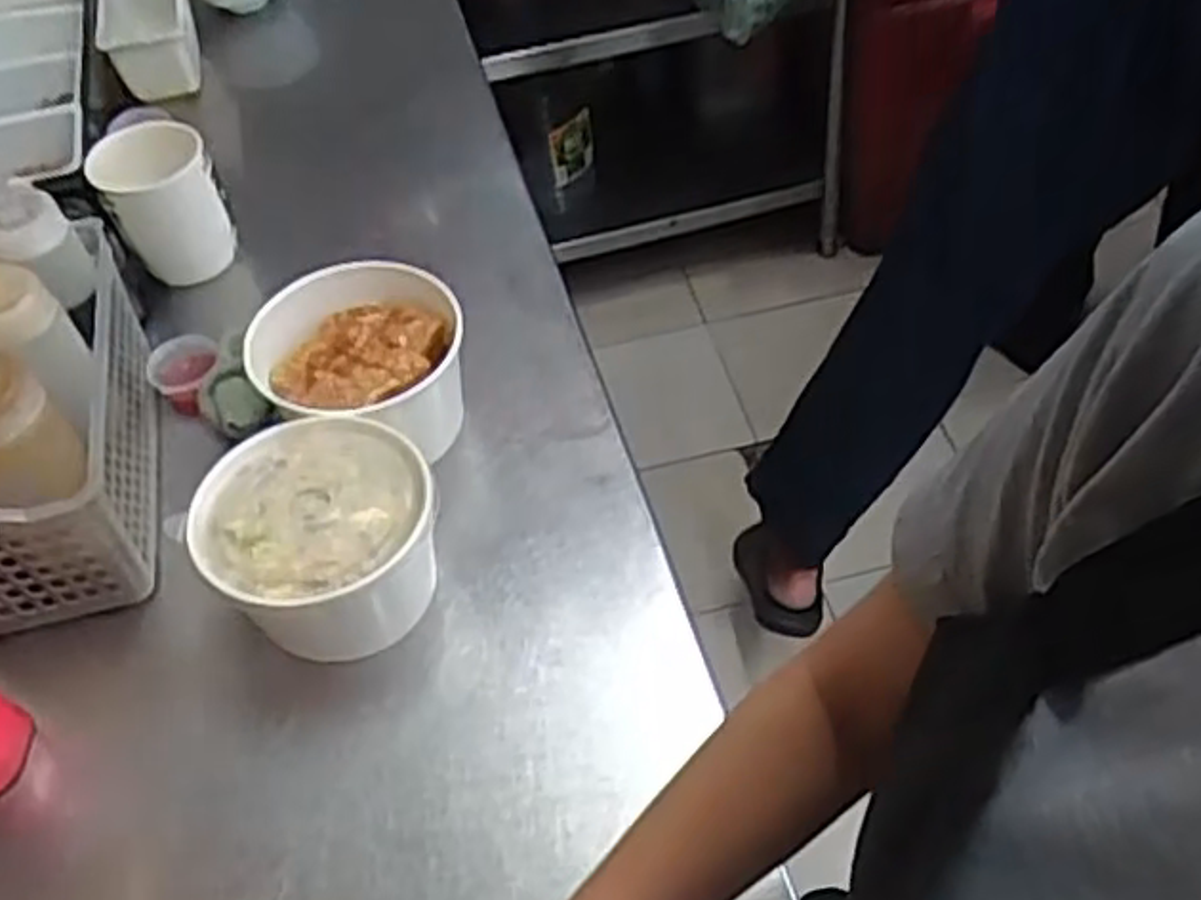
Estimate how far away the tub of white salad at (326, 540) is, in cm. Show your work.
Edge pixels: (184, 539), (435, 539)
Actual size ≈ 14.7 cm
Size in the image = 435 - 184 = 251 px
Focal length ≈ 1140 px
Distance = focal length · actual size / size in the image = 1140 · 14.7 / 251 = 66.8 cm
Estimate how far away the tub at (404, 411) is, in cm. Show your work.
Edge pixels: (242, 362), (460, 362)
Actual size ≈ 14.3 cm
Size in the image = 460 - 242 = 218 px
Distance = focal length · actual size / size in the image = 1140 · 14.3 / 218 = 74.8 cm
